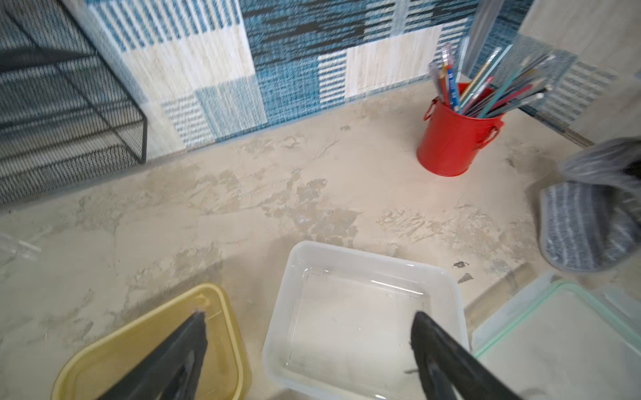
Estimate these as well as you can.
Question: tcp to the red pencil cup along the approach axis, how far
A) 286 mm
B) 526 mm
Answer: A)

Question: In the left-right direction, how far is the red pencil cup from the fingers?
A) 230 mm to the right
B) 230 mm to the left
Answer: A)

